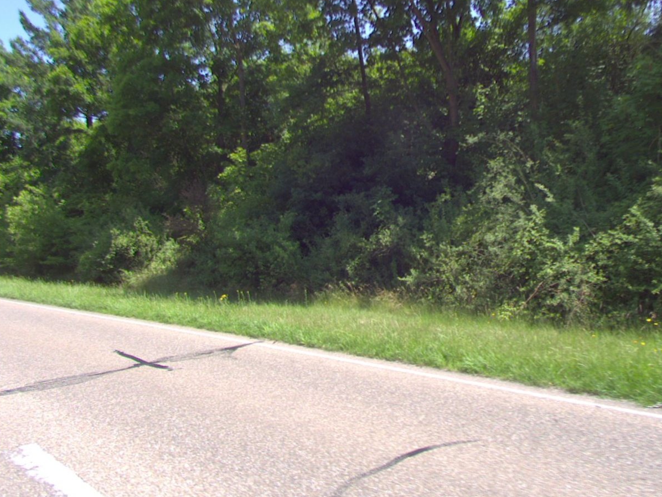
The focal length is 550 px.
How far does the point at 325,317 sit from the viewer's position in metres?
10.1

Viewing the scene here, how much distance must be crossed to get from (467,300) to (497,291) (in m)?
0.61

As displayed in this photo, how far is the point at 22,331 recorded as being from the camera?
32.2 ft

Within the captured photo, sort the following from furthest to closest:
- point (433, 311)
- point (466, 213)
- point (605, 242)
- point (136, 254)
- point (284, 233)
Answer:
point (136, 254)
point (284, 233)
point (466, 213)
point (433, 311)
point (605, 242)

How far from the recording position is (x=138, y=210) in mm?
23480

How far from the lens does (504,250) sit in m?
10.1

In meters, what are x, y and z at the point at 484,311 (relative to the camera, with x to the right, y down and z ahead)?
(2.88, 1.15, 10.24)

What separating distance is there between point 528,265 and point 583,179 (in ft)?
6.88

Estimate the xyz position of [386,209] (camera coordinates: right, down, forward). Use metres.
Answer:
(1.37, -0.92, 13.36)

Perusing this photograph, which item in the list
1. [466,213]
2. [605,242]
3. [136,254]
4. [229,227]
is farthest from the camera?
[136,254]

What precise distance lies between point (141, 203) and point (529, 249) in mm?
20183

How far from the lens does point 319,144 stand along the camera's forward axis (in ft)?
62.7

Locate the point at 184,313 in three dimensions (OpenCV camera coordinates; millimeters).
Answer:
(-2706, 1172, 10445)

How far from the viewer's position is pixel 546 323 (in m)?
9.06

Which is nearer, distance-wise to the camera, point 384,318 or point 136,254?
point 384,318

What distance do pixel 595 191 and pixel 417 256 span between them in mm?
3892

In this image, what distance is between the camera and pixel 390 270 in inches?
512

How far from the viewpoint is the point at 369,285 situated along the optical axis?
519 inches

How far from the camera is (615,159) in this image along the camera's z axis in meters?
12.5

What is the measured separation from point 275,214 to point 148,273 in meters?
6.89

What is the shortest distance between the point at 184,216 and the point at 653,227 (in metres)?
16.6

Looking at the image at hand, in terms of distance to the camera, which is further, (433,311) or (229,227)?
(229,227)

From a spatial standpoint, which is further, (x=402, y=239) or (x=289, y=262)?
(x=289, y=262)
